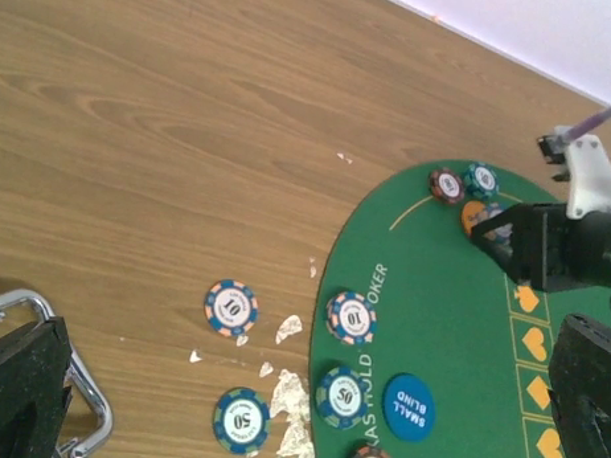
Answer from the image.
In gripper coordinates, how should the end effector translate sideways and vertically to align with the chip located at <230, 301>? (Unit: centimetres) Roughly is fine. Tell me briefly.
Shift 5 centimetres to the left and 18 centimetres down.
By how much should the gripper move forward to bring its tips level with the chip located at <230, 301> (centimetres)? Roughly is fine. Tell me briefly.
It's 23 centimetres.
